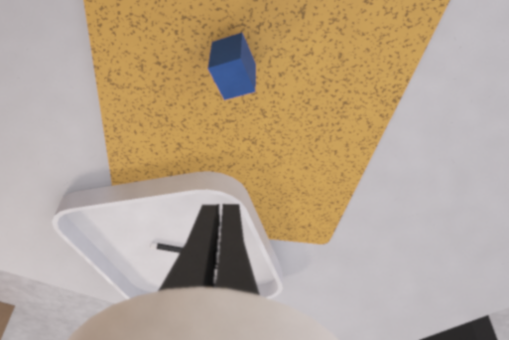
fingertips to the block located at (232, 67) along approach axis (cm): 20.7
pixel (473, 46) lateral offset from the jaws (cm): right: 21.5
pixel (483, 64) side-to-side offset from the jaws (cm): right: 23.1
